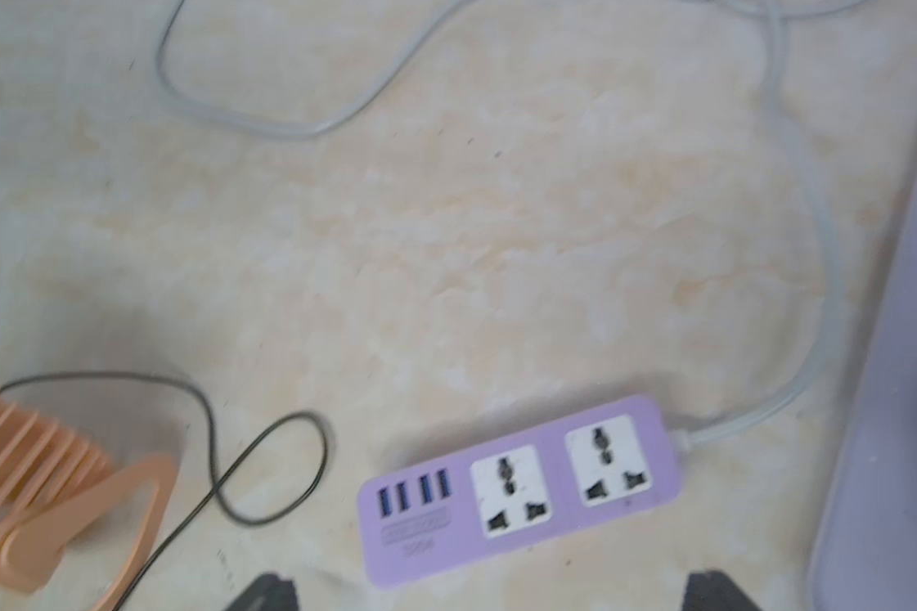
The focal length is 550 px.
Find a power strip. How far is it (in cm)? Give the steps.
Position in the image: (550, 481)
Edge pixels: (361, 539), (670, 442)
Span in pixels = sqrt((670 - 361)^2 + (539 - 442)^2) = 324 px
Physical span ≈ 15.4 cm
Depth = focal length * physical span / span in pixels = 550 * 15.4 / 324 = 26.1 cm
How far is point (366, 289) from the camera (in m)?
0.34
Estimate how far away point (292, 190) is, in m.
0.38
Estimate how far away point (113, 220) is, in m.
0.39
